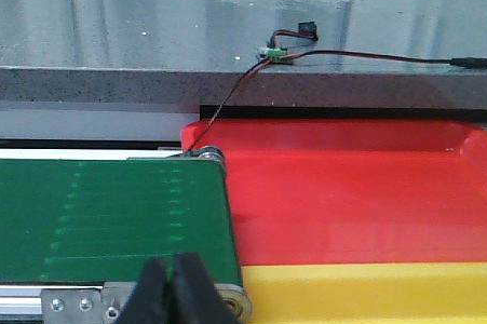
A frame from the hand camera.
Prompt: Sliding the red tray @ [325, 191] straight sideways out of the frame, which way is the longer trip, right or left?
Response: left

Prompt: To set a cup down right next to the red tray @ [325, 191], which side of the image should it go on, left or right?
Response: right

